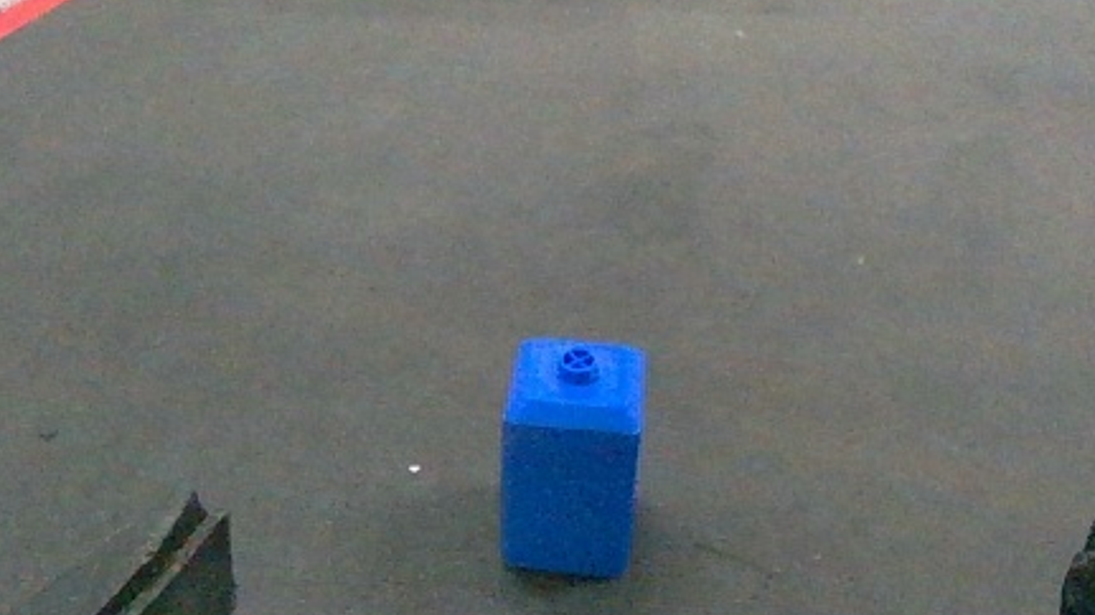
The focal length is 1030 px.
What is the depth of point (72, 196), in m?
0.595
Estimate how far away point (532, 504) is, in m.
0.344
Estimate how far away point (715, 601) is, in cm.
35.1
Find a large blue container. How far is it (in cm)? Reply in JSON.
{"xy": [575, 412], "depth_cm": 32.8}
